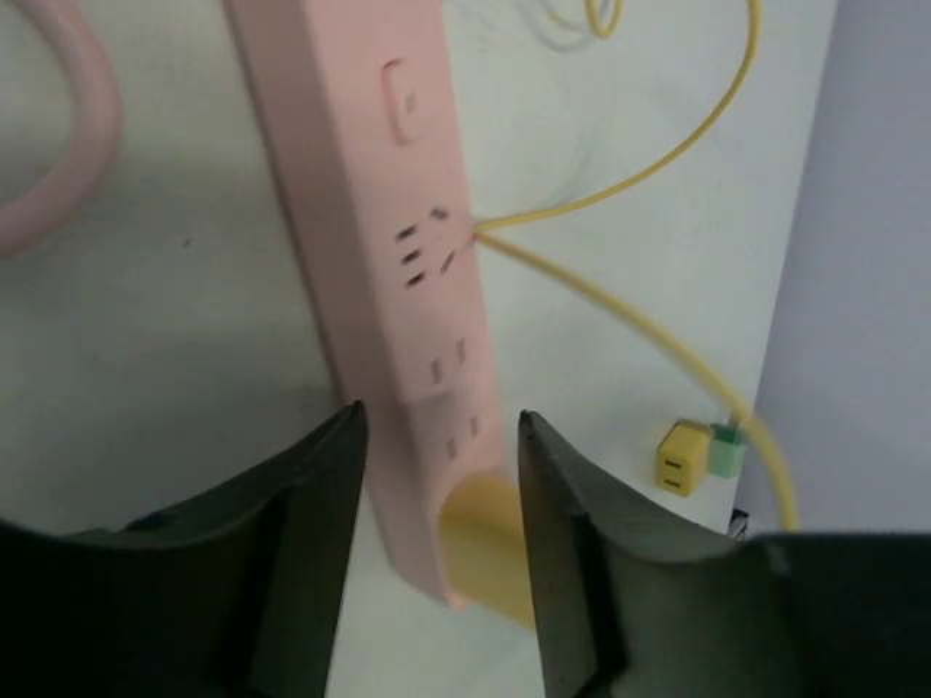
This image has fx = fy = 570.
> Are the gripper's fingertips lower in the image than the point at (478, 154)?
yes
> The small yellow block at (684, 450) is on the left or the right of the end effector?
right
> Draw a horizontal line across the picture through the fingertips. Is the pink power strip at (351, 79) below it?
no
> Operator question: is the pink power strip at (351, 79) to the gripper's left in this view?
yes
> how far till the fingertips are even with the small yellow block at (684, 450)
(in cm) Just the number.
12.9
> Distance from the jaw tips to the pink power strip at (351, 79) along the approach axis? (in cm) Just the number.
4.0
